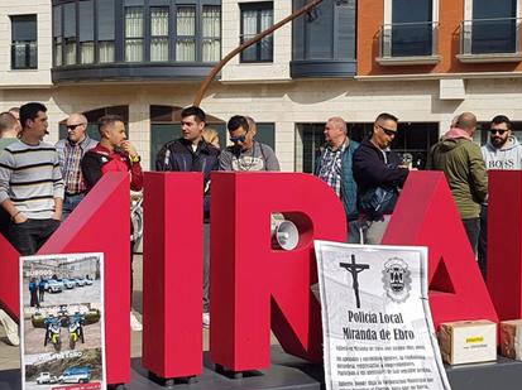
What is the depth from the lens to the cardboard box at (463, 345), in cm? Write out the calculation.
Edges: (437, 340), (497, 340)
True size across the line of sight ≈ 35.0 cm
Apparent size = 497 - 437 = 60 px
Focal length ≈ 930 px
Distance from the camera = focal length × true size / apparent size = 930 × 35.0 / 60 = 542.5 cm
